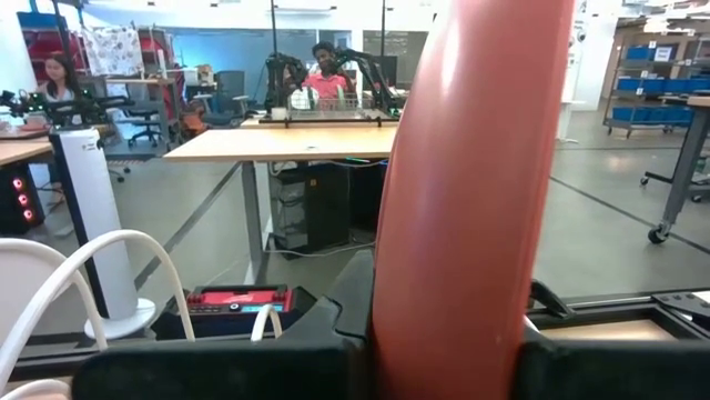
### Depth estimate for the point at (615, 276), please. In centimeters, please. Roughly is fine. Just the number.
211

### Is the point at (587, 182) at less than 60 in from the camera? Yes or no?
No.

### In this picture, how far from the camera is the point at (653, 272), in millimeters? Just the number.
2130

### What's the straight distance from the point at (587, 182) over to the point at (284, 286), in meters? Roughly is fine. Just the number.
3.50

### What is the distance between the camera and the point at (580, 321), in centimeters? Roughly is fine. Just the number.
46

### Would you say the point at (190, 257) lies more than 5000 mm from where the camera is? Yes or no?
No.

